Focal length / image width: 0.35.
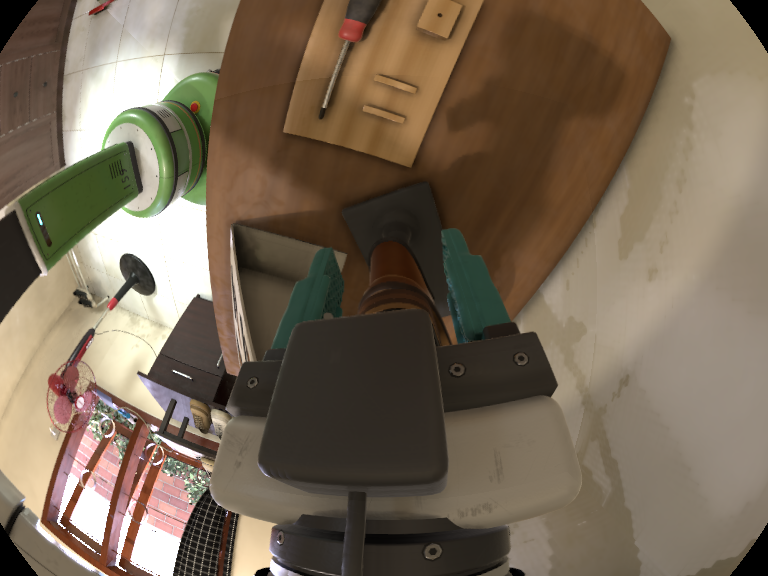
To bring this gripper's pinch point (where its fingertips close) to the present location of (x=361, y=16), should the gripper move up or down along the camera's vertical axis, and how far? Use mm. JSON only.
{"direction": "up", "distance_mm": 263}

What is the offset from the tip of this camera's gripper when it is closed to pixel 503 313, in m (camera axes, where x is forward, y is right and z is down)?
(-0.067, 0.039, 0.027)

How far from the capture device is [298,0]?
17.7cm

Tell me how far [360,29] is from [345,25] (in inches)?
0.66

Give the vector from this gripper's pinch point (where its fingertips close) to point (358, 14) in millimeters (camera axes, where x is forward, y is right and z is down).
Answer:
(20, -30, -265)

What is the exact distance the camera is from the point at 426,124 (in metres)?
0.28

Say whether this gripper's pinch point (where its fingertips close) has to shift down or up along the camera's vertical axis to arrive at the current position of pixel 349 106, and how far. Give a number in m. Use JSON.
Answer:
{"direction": "up", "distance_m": 0.196}

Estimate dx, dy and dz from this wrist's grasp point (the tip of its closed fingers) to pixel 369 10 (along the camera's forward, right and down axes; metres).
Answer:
(0.017, -0.018, -0.269)

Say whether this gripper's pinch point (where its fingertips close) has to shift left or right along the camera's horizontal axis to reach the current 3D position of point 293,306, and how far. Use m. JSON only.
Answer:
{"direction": "left", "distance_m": 0.044}

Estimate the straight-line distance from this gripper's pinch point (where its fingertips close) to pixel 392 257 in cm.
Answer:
8.1

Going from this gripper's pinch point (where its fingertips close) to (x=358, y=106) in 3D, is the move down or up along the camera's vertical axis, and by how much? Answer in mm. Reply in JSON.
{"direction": "up", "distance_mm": 195}

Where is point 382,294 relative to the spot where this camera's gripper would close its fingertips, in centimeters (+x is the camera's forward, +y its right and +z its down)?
(3.7, -0.5, 2.2)

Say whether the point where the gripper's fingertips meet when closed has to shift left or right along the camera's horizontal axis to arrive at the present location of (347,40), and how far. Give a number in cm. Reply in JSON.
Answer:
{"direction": "left", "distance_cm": 4.3}

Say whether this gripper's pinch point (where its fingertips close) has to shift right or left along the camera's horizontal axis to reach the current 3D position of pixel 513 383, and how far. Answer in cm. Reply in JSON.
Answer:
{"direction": "right", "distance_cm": 2.9}

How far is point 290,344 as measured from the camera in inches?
2.15

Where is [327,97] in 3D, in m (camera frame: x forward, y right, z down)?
(0.252, -0.064, -0.217)

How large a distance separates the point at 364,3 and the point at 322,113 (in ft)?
0.47

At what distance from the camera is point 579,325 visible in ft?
1.13

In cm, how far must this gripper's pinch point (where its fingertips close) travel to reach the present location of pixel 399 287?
4.4
